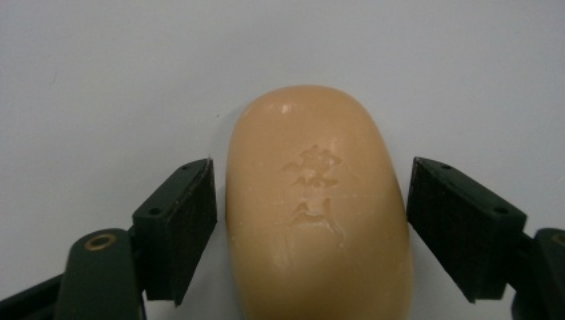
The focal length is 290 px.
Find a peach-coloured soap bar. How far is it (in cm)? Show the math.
Pixel: (316, 216)
Endpoints: (227, 202), (401, 202)
Apparent size = 401 − 227 = 174 px
Physical size ≈ 5.4 cm
Distance from the camera = focal length × physical size / apparent size = 290 × 5.4 / 174 = 9.0 cm
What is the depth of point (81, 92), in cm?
13.1
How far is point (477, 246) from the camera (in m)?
0.067
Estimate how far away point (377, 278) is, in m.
0.082
